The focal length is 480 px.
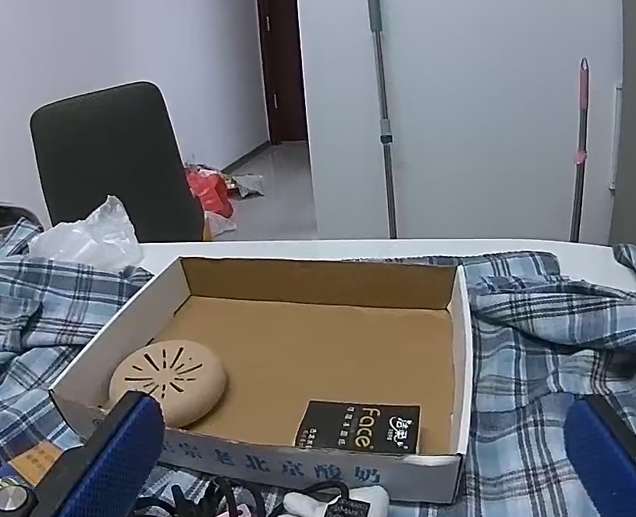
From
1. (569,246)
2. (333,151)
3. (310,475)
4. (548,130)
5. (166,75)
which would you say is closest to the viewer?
(310,475)

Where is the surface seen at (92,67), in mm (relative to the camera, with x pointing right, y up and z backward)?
(-1169, 962, -2123)

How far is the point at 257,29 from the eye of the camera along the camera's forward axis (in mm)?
3914

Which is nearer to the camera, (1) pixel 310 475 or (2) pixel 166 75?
(1) pixel 310 475

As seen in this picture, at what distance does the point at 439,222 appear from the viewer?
1.465 meters

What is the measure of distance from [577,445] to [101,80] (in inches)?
103.44

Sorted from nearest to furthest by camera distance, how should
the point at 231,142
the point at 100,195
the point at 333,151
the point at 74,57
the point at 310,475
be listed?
the point at 310,475
the point at 100,195
the point at 333,151
the point at 74,57
the point at 231,142

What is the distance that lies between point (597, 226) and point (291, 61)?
3315mm

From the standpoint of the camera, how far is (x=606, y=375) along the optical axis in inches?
10.82

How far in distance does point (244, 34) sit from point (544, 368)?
4.000 metres

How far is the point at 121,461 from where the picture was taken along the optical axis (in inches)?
3.36

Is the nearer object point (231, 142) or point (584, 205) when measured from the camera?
point (584, 205)

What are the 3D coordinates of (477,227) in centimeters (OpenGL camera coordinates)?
(49.6, 9.6, -143.4)

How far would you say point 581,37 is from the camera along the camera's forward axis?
1.101 metres

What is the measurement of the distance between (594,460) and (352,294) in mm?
299

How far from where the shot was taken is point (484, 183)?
1372 mm

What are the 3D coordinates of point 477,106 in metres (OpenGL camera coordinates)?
(0.454, 0.440, -1.284)

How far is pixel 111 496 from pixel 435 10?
1.397 m

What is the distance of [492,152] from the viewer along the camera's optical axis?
132.7 centimetres

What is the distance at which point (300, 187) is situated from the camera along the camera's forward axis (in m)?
3.195

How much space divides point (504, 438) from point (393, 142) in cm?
124.7

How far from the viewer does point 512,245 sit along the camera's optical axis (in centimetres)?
47.8

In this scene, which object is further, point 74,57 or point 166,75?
point 166,75
